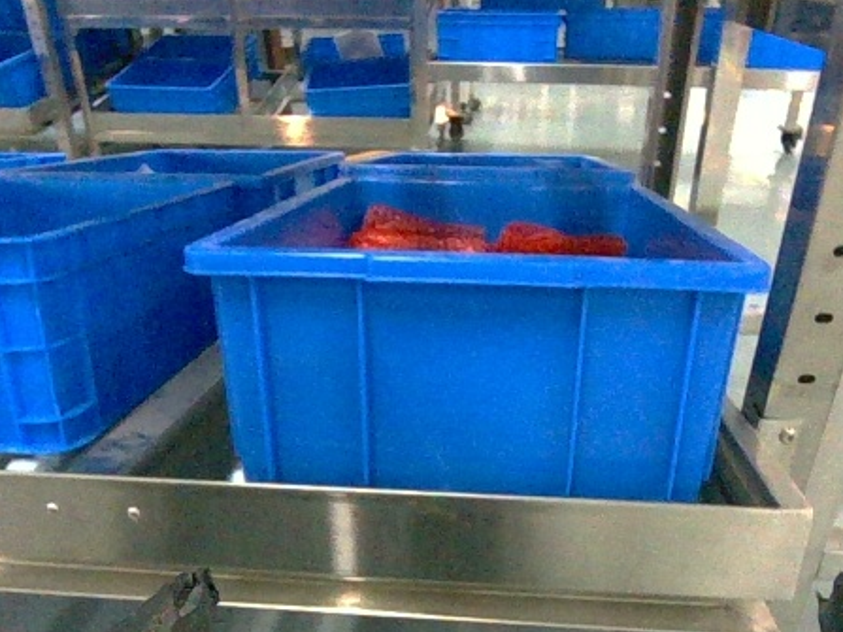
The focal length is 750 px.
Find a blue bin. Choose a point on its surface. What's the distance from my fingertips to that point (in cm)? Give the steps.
Where the fingertips would meet: pixel (509, 588), depth: about 10.1 cm
Blue bin: pixel (540, 376), depth: about 47.1 cm
Forward = object depth - fingertip depth = 47.1 - 10.1 = 37.0 cm
Right of the fingertips: about 5.2 cm
Down from the fingertips: about -5.0 cm
Distance = sqrt(forward^2 + right^2 + down^2) = sqrt(37.0^2 + 5.2^2 + (-5.0)^2) = 37.7 cm
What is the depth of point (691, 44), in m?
1.015
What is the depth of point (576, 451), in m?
0.495
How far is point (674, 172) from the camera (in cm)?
109.7
